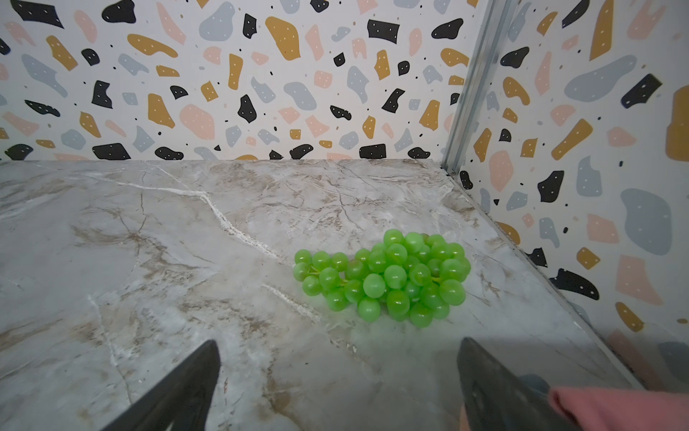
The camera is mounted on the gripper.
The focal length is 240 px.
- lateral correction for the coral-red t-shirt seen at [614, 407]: Right
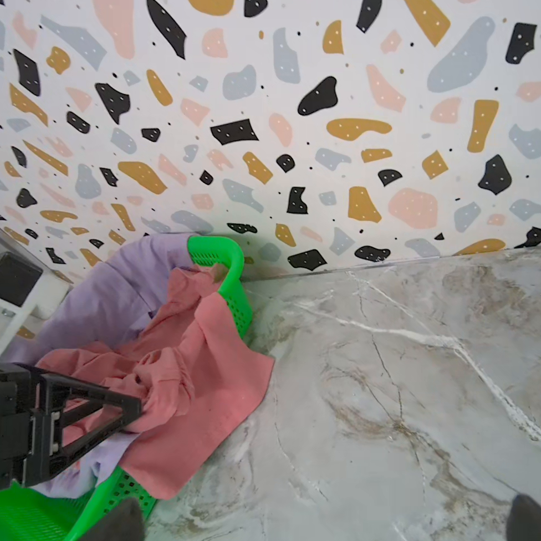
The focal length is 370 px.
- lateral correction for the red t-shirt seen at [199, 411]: Left
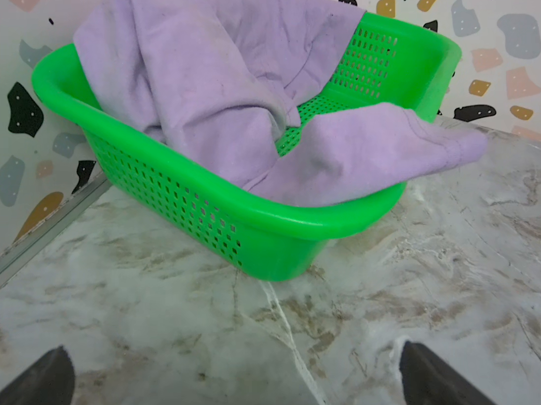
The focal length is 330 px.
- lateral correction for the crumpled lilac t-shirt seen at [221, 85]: Left
